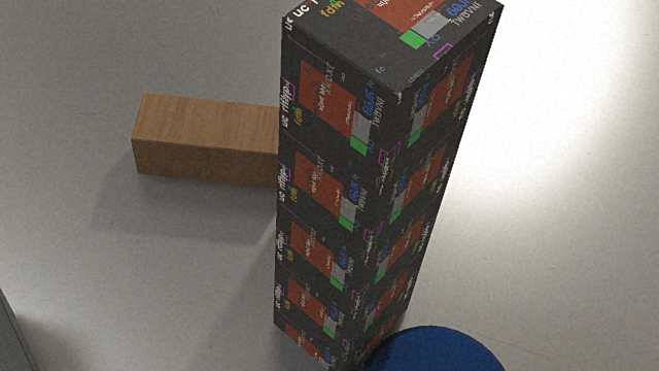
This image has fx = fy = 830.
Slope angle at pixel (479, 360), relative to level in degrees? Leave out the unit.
0
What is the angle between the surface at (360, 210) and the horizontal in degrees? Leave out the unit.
90
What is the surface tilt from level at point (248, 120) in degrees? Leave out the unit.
0
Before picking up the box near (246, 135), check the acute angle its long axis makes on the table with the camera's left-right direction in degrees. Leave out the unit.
5
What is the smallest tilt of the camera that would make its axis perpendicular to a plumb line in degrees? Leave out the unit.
55
